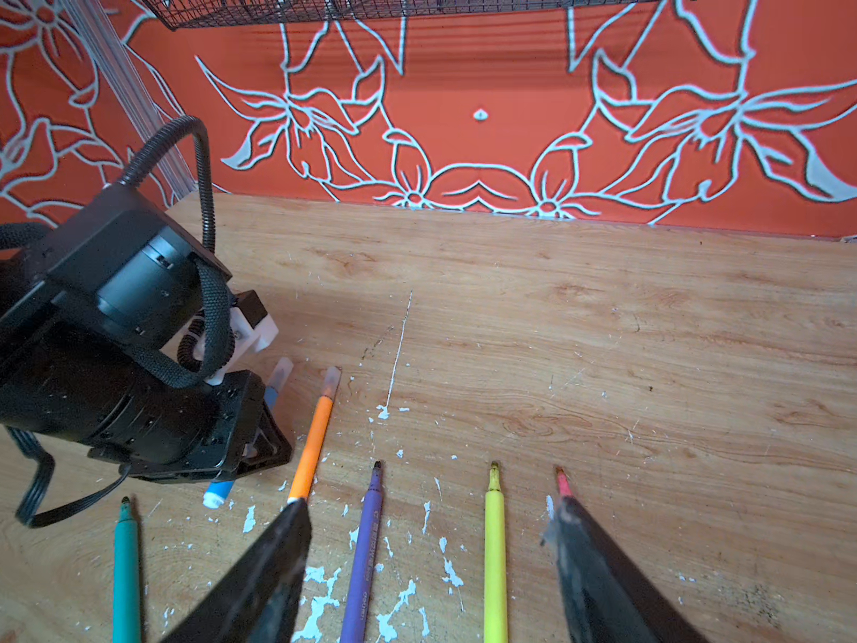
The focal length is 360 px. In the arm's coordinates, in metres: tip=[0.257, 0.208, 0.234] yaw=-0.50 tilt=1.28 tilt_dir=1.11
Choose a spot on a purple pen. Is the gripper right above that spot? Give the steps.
Purple pen: pixel (367, 551)
Where the gripper would land: (469, 638)
Offset right in the image ≈ -0.074 m
Offset up in the image ≈ 0.047 m
Image right, in the arm's axes = (cos(yaw), sin(yaw)) = (cos(-0.50), sin(-0.50)) = (0.878, -0.479)
Image up, in the arm's axes = (-sin(yaw), cos(yaw)) = (0.479, 0.878)
Move = offset right × image right + offset up × image up = -0.074 × (0.878, -0.479) + 0.047 × (0.479, 0.878) = (-0.042, 0.077) m
New position = tip + move = (0.257, 0.208) + (-0.042, 0.077) = (0.215, 0.285) m
Distance to move = √((-0.042)² + 0.077²) = 0.088 m
Lined up (within 0.02 m)? 0.088 ≥ 0.02, so no
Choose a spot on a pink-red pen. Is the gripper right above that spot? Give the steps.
Pink-red pen: pixel (561, 483)
Where the gripper would land: (469, 638)
Offset right in the image ≈ 0.083 m
Offset up in the image ≈ 0.090 m
Image right, in the arm's axes = (cos(yaw), sin(yaw)) = (cos(-0.50), sin(-0.50)) = (0.878, -0.479)
Image up, in the arm's axes = (-sin(yaw), cos(yaw)) = (0.479, 0.878)
Move = offset right × image right + offset up × image up = 0.083 × (0.878, -0.479) + 0.090 × (0.479, 0.878) = (0.116, 0.039) m
New position = tip + move = (0.257, 0.208) + (0.116, 0.039) = (0.373, 0.247) m
Distance to move = √(0.116² + 0.039²) = 0.122 m
Lined up (within 0.02 m)? 0.122 ≥ 0.02, so no
